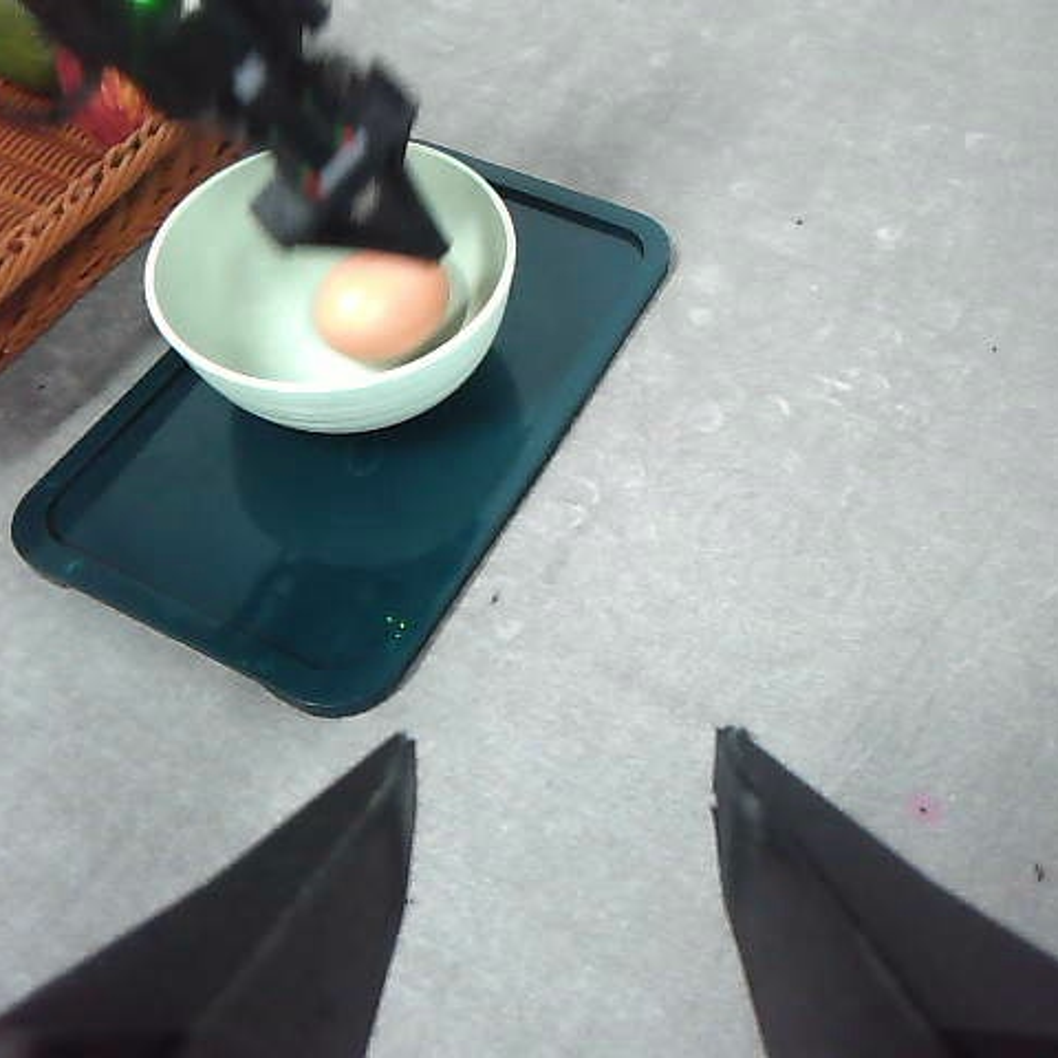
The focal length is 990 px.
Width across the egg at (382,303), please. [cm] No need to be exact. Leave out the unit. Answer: 5
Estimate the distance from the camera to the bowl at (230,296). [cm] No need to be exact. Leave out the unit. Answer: 39
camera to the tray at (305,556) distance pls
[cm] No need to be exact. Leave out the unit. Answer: 37
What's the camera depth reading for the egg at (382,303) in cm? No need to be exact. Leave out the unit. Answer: 37
